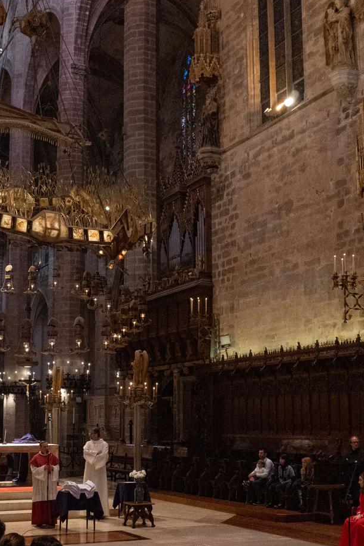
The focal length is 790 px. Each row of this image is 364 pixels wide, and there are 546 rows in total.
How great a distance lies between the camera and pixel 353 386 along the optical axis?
43.8 feet

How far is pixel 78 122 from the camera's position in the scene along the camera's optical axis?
23340 millimetres

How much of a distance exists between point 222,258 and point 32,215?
5851 mm

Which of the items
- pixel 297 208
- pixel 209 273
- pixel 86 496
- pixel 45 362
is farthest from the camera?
pixel 45 362

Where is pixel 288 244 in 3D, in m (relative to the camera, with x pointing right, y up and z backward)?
(2.08, 0.54, -15.46)

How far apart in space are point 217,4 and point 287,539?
12.7 metres

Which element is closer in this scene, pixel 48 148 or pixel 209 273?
pixel 209 273

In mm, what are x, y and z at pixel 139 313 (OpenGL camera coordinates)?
(-1039, -1007, -19073)

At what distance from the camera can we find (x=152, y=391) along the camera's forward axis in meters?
13.3

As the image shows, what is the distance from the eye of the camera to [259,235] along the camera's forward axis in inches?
651

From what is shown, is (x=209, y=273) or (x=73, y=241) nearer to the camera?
(x=73, y=241)

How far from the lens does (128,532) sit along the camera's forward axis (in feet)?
37.1

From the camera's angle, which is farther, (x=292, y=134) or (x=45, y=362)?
(x=45, y=362)

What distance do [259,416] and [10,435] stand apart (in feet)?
48.9

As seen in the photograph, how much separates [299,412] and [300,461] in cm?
91

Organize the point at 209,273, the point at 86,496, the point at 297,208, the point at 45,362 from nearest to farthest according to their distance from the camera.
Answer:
1. the point at 86,496
2. the point at 297,208
3. the point at 209,273
4. the point at 45,362

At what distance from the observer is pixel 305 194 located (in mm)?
15075

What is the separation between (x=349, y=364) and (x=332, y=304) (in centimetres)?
127

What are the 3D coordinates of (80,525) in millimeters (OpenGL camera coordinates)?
(-1636, -4103, -12478)

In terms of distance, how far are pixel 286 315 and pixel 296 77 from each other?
482 cm

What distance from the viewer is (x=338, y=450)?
1342cm

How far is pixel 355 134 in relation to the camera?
1365 centimetres

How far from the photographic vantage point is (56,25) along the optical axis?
26.3m
